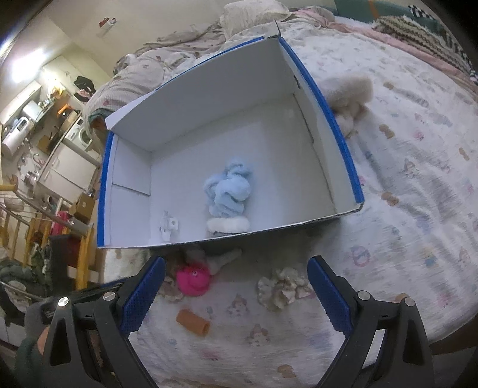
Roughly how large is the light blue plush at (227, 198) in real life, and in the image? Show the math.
True size ≈ 6.9 cm
Edges: (227, 165), (227, 217)
Size in the image = 217 − 165 = 52 px
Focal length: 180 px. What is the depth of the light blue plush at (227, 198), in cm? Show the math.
Distance from the camera = focal length × true size / size in the image = 180 × 6.9 / 52 = 23.9 cm
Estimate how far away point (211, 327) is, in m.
0.207
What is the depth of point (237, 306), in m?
0.211
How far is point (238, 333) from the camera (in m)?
0.191
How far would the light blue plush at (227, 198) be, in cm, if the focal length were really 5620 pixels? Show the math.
Distance from the camera = focal length × true size / size in the image = 5620 × 6.9 / 52 = 745.7 cm
